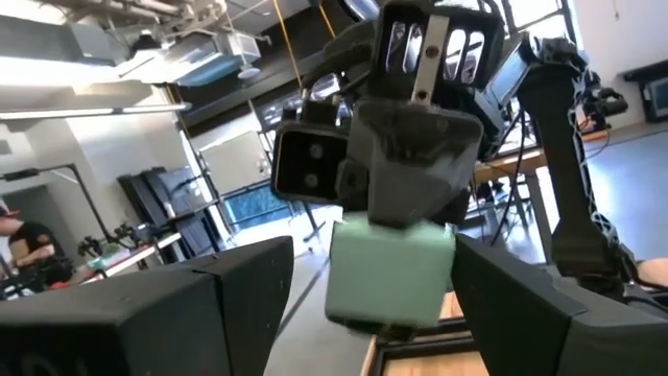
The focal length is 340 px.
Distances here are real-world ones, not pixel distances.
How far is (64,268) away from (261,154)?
2.761 m

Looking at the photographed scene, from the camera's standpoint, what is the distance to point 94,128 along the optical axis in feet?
13.367

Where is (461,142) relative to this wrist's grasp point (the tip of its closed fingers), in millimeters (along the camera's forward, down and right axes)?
(42, -41, 46)

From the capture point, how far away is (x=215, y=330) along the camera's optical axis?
57 mm

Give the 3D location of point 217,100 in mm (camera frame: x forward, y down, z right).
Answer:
(5030, -1353, -1785)

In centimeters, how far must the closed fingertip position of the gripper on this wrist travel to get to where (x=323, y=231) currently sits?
472.8

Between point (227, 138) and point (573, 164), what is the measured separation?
5104 mm

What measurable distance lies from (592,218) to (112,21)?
4328 mm

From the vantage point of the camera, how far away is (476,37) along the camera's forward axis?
0.533ft

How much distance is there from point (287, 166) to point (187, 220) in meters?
4.354

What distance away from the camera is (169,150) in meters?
4.856

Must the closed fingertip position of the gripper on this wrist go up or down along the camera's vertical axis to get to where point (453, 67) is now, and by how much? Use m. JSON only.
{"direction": "up", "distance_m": 0.080}

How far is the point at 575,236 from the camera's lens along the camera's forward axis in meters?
0.485

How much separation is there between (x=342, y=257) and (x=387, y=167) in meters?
0.044

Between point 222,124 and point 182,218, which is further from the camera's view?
point 222,124

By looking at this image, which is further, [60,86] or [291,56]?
[291,56]

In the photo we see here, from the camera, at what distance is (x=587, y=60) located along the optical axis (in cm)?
43.8

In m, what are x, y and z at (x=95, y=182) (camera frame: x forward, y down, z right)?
(3.929, -0.109, -2.836)

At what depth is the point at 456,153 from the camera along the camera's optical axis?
5.67 inches

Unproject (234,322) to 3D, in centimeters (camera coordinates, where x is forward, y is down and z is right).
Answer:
(6.3, 2.4, -1.9)

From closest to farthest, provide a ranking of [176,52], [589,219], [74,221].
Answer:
[589,219] < [74,221] < [176,52]

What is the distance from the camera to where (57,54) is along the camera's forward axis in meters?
3.034

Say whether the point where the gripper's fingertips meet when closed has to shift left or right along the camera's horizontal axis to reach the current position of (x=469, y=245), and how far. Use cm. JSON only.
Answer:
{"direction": "right", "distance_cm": 2.6}

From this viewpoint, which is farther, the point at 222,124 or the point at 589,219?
the point at 222,124

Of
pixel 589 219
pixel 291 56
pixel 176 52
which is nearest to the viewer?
pixel 589 219

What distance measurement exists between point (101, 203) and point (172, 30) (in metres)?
2.144

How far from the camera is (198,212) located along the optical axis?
4.377 metres
